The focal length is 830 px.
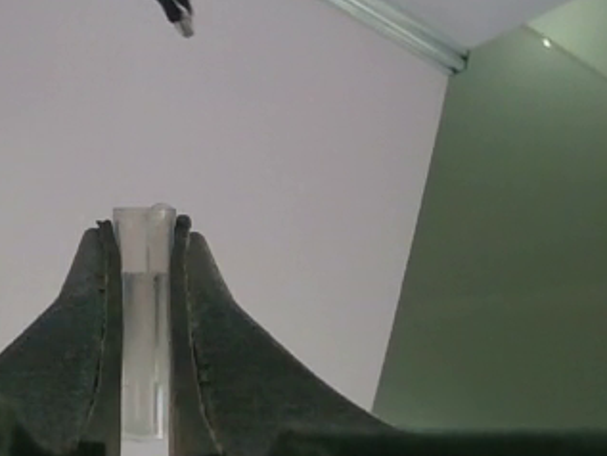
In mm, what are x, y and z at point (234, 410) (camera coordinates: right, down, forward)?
(-6, 16, 73)

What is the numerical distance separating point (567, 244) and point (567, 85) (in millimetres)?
256

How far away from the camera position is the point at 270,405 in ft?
0.250

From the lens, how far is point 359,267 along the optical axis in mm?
970

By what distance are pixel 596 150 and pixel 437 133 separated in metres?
0.431

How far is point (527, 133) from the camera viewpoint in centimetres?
132.4

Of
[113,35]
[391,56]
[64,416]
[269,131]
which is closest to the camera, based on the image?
[64,416]

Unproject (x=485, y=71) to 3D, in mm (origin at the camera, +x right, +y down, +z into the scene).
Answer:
(266, -235, 1281)

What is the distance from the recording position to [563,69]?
1387mm

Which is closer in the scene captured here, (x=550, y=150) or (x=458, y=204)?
(x=458, y=204)

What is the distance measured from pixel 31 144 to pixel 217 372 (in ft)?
2.515

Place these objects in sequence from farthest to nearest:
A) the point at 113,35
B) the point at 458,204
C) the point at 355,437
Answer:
the point at 458,204, the point at 113,35, the point at 355,437

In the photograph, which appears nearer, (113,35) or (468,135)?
(113,35)

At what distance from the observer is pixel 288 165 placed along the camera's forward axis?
943 mm

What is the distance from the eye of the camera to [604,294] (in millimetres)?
1361

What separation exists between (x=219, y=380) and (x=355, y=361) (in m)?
0.874

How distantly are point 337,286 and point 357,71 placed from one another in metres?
0.263

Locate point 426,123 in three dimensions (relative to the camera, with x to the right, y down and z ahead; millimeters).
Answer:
(148, -131, 1061)

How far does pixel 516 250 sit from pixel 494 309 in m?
0.098

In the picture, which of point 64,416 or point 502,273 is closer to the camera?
point 64,416

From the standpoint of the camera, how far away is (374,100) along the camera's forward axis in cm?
102.3

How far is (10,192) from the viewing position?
0.779 metres

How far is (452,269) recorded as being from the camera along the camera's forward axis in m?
1.217
